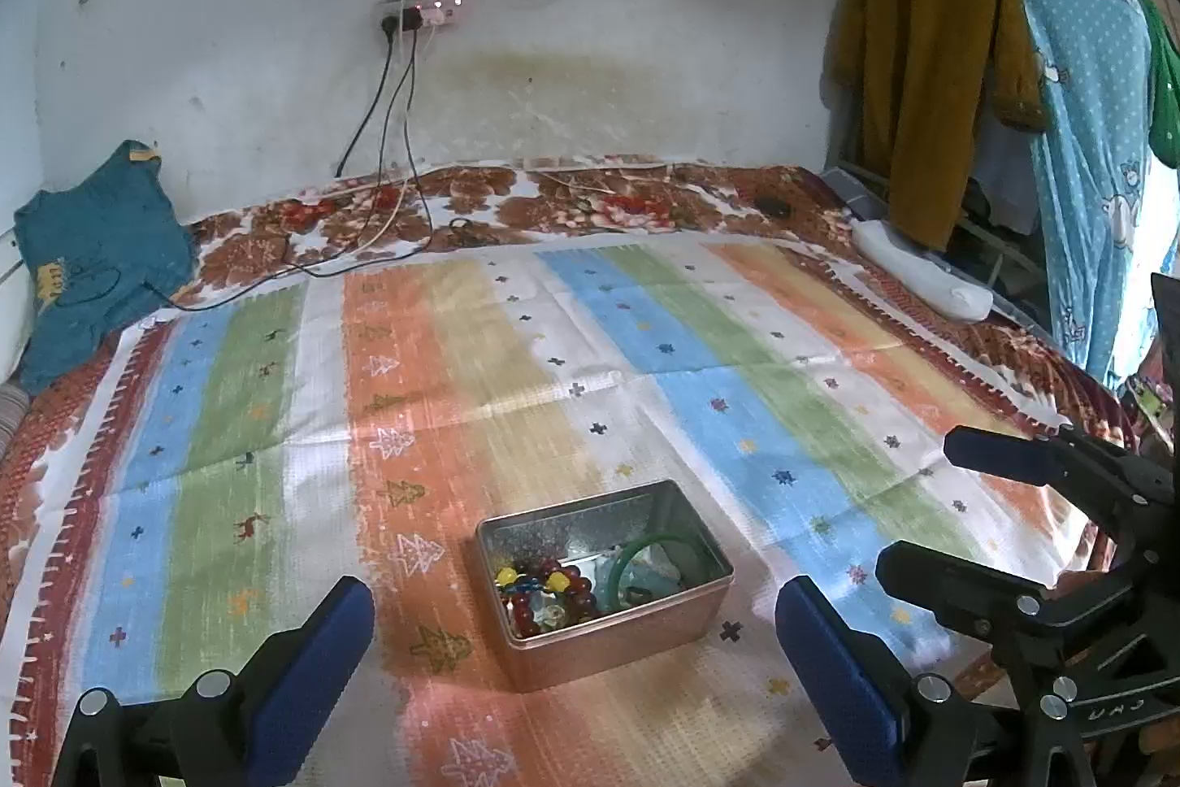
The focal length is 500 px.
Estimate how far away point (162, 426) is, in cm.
42.5
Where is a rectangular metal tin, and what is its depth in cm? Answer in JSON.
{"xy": [606, 632], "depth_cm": 26.2}
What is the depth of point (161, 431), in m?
0.419
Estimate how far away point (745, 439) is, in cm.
48.2
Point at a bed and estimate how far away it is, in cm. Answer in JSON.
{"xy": [257, 234], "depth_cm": 77.2}
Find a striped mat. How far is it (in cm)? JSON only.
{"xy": [484, 364], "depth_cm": 54.3}
